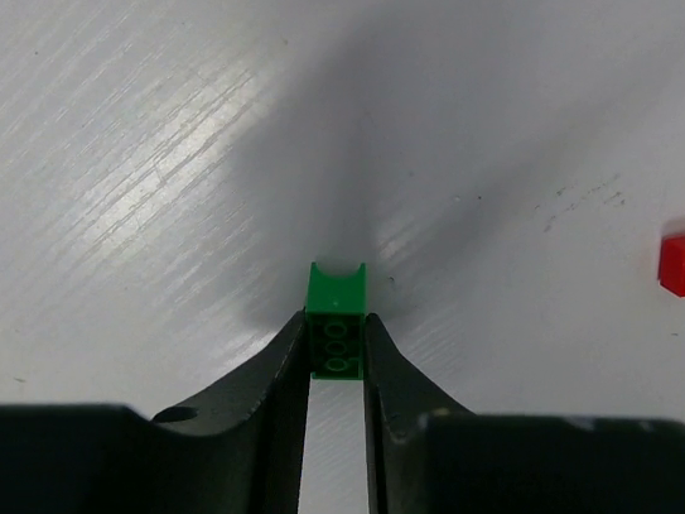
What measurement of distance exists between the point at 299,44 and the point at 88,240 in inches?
3.09

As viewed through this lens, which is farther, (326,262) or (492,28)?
(326,262)

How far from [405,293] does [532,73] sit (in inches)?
2.78

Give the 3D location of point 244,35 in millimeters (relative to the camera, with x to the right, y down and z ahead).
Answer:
(-24, -54, 122)

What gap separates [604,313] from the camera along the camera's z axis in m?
0.158

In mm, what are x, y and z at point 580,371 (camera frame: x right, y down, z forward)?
(82, 39, 166)

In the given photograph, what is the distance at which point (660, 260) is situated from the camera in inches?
5.98

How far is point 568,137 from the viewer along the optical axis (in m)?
0.136

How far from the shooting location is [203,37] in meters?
0.122

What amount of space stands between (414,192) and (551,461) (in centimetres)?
11.2

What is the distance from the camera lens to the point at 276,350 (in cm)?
10.8

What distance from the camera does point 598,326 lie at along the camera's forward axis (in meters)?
0.160

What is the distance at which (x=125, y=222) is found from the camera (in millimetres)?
138

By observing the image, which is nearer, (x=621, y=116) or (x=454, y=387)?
(x=621, y=116)

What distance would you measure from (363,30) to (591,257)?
0.095 metres

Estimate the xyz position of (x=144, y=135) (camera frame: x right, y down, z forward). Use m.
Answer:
(-0.051, -0.031, 0.129)

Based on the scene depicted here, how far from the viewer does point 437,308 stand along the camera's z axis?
0.153 m

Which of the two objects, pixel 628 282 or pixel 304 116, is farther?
pixel 628 282

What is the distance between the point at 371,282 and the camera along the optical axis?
0.487 feet

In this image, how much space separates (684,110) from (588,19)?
0.040 m
